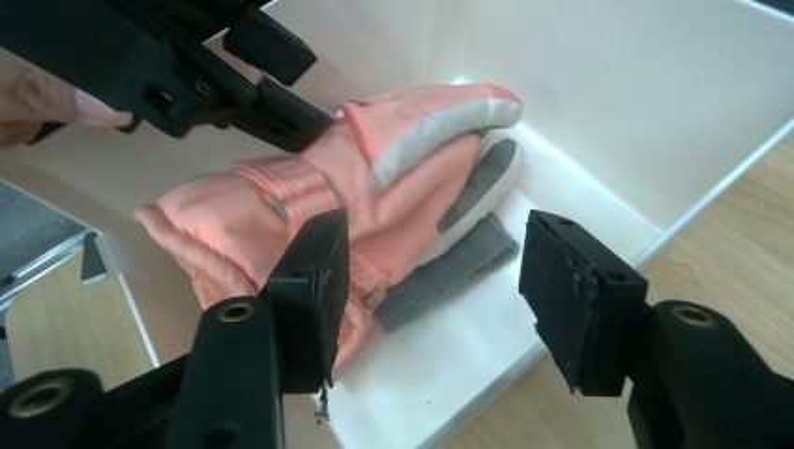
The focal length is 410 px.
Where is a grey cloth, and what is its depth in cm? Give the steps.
Location: (480, 251)
Opposite edges: (382, 324), (504, 231)
Size in the image = √((504 − 382)² + (324 − 231)²) = 153 px
Real size ≈ 9.8 cm
Distance from the camera = focal length × real size ÷ size in the image = 410 × 9.8 ÷ 153 = 26.3 cm
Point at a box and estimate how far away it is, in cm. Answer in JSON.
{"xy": [652, 81], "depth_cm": 20.7}
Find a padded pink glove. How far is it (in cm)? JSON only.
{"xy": [384, 167], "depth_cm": 18.8}
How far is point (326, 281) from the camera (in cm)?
8.1
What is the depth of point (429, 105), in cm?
20.1
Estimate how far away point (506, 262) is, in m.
0.271
